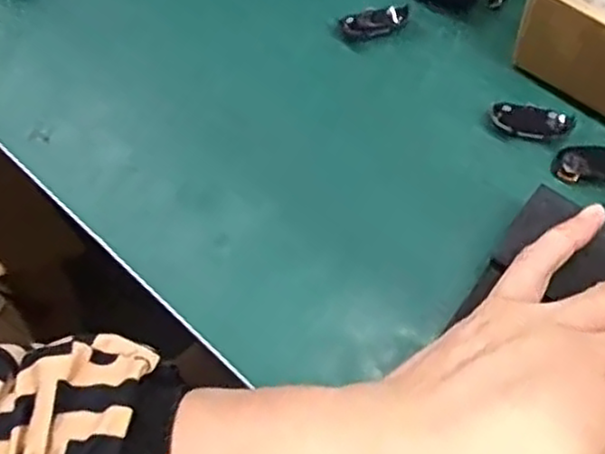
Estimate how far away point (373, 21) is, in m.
0.41
